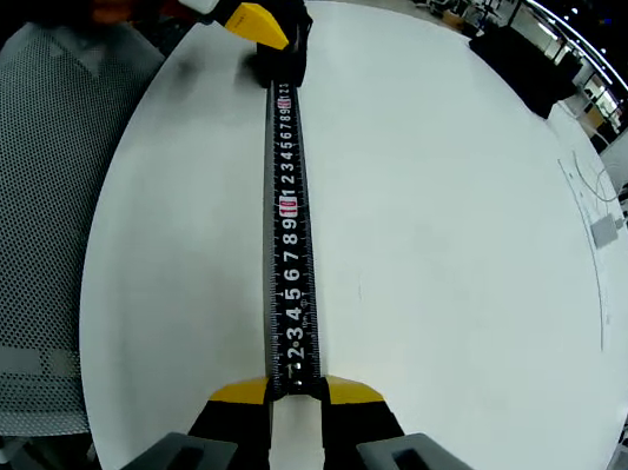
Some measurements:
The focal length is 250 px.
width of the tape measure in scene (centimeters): 2.3
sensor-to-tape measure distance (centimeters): 11.6
